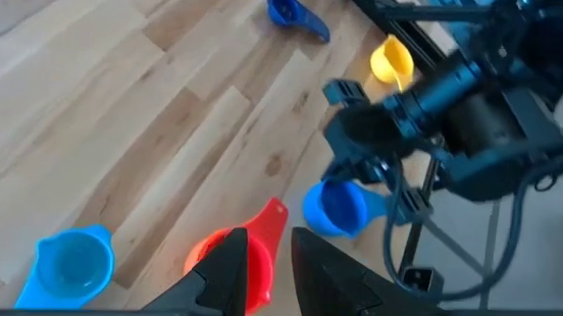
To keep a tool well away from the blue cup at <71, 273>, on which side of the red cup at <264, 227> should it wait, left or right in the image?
right
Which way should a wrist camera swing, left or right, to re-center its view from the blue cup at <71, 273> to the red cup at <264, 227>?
right
